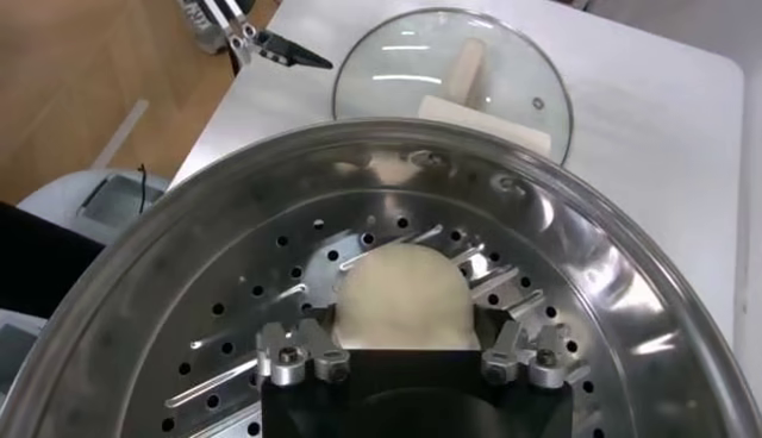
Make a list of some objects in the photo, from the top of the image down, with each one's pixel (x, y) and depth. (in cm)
glass pot lid: [407, 58], 48.8 cm
metal steamer pot: [156, 338], 21.0 cm

